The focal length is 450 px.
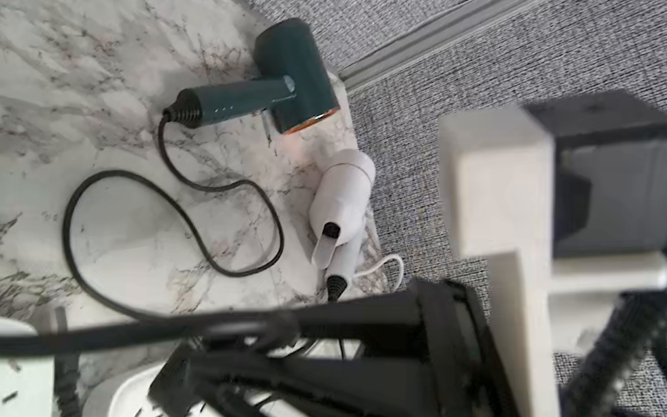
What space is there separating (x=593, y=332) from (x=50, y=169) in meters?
0.281

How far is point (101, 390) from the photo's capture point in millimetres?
238

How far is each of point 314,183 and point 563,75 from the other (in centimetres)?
40.7

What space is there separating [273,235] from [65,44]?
0.262 meters

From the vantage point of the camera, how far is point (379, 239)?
2.707 feet

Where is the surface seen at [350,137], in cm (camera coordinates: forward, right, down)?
(75.9, 2.1, -10.6)

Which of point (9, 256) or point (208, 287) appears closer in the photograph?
point (9, 256)

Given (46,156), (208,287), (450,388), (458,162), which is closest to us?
(458,162)

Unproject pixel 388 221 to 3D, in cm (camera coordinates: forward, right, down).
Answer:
(81.9, 8.7, 2.3)

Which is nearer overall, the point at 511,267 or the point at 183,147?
the point at 511,267

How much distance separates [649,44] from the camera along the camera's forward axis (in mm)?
703

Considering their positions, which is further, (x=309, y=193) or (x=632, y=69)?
(x=632, y=69)

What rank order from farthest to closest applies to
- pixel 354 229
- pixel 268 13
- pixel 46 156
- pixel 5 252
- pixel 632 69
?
pixel 632 69, pixel 268 13, pixel 354 229, pixel 46 156, pixel 5 252

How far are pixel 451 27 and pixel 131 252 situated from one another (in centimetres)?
66.1

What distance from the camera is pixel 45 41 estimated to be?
0.912ft

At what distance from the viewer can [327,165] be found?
25.52 inches

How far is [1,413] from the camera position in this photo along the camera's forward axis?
6.96 inches

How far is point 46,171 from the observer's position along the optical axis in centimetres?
25.6

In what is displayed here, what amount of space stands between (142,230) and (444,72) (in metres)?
0.626

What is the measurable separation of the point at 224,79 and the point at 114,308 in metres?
0.272

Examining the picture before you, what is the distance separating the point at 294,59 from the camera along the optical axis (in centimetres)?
50.4

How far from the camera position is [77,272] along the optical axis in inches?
10.07

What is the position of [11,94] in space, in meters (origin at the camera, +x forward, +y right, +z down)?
(0.246, -0.196, -0.066)
